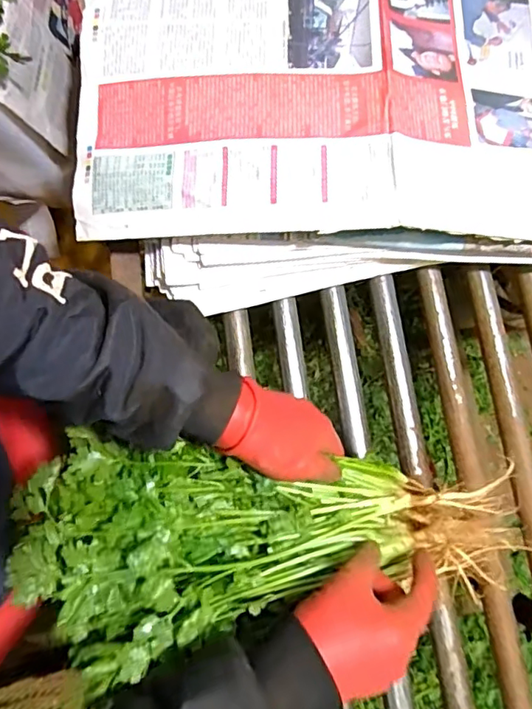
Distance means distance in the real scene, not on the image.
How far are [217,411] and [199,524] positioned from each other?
0.339 feet

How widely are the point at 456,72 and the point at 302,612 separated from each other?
0.45 m

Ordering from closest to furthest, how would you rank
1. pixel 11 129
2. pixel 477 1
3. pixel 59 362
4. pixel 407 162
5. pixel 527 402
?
pixel 59 362
pixel 407 162
pixel 477 1
pixel 11 129
pixel 527 402

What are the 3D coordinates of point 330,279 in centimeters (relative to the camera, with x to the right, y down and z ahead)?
(6.0, -7.2, 49.2)

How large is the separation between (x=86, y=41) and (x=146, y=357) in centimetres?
32.6

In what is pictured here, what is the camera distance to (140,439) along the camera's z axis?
0.38 meters

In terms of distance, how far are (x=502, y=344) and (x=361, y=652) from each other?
0.28 metres

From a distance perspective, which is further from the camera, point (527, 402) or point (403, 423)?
point (527, 402)

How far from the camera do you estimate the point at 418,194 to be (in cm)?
41.2

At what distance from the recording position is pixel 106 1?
46.1cm

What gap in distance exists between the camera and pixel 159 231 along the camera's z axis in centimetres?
44.3

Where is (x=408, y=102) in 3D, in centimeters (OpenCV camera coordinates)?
(12.2, -21.7, 42.7)

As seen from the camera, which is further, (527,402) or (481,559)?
(527,402)

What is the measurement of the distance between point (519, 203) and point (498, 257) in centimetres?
5.2

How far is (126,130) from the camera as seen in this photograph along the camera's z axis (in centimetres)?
44.9

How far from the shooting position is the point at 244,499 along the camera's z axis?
1.429 ft

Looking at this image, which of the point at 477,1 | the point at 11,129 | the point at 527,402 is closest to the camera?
the point at 477,1

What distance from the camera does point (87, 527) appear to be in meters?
0.43

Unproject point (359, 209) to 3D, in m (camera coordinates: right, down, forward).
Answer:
(0.075, -0.117, 0.411)

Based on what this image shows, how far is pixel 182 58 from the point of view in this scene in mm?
444

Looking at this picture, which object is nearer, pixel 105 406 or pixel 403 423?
pixel 105 406

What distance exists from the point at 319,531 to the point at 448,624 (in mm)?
150

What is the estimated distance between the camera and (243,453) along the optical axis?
15.08 inches
